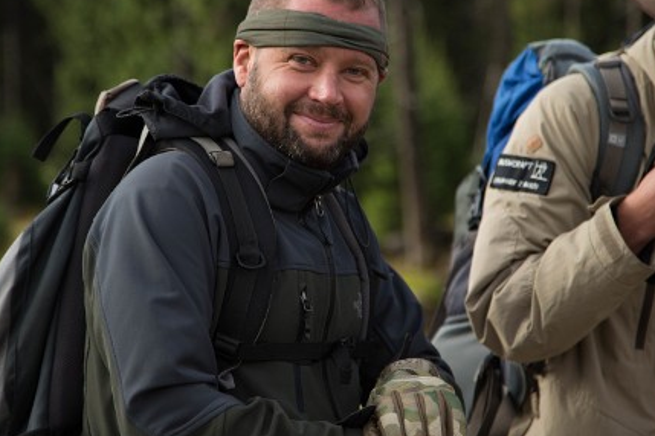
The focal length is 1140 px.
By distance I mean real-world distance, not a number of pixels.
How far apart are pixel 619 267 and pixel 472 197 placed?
1014mm

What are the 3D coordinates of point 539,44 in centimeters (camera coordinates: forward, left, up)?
(368, -69, 56)

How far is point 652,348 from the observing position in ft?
10.2

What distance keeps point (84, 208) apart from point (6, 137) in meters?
33.6

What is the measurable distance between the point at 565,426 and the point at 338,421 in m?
0.91

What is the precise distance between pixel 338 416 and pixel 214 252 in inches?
19.2

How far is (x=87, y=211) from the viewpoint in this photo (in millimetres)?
2447

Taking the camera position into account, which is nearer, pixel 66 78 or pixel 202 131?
pixel 202 131

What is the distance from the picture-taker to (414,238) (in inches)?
827

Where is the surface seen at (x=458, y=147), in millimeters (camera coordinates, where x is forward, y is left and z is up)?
(25112, -2895, 1567)

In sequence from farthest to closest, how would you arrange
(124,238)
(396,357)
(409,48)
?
(409,48) > (396,357) > (124,238)

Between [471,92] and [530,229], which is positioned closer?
[530,229]

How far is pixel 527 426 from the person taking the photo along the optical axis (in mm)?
3235

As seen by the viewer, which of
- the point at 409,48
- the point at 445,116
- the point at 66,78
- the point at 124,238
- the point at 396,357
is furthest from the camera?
the point at 66,78

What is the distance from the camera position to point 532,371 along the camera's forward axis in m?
3.25

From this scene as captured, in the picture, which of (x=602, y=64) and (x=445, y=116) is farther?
(x=445, y=116)

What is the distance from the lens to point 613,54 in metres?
3.28

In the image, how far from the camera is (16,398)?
2422mm

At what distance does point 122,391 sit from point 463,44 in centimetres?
3593

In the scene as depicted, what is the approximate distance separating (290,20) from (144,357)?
0.79 metres

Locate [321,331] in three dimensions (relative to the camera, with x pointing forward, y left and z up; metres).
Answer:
(2.46, 0.01, -0.24)

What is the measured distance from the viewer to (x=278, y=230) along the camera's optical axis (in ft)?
7.99

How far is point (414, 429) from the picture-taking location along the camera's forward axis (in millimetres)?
2290
